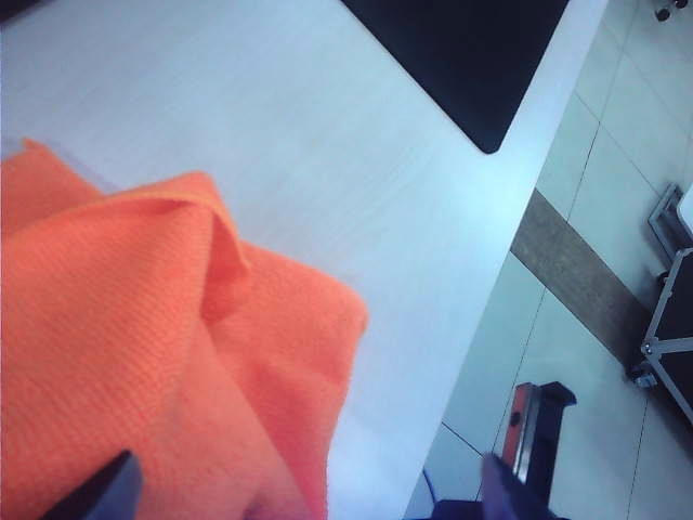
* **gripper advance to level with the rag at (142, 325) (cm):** 3.7
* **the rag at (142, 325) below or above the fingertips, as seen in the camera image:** above
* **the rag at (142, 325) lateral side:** left
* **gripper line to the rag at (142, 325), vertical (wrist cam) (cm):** up 0.4
